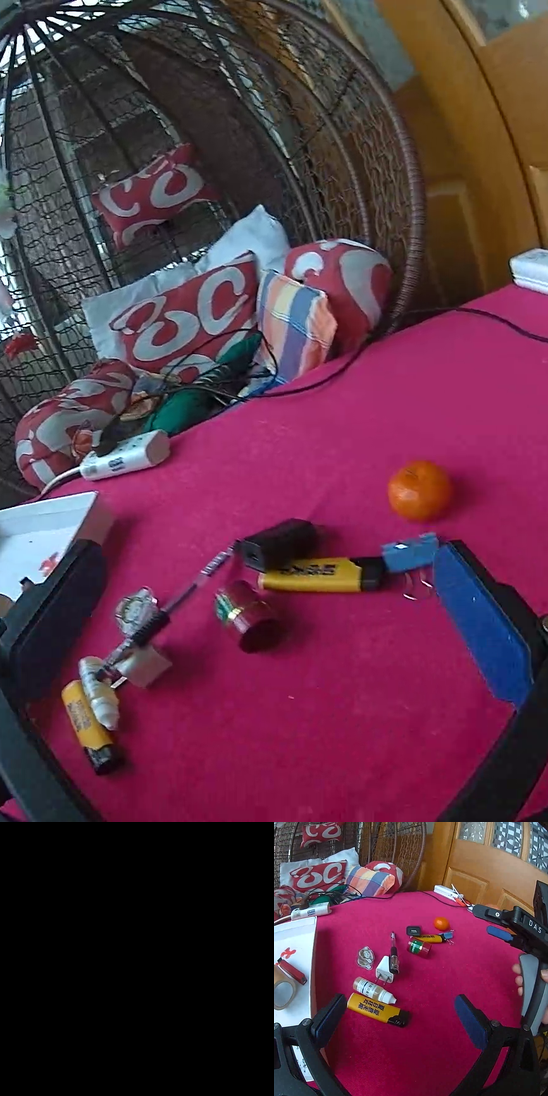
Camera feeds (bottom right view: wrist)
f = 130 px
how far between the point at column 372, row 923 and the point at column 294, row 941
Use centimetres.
19.6 centimetres

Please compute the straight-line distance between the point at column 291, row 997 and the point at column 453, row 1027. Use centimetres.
23.5 centimetres

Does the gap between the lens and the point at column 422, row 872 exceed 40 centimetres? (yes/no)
Yes

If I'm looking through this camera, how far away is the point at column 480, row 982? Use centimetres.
22.4 centimetres

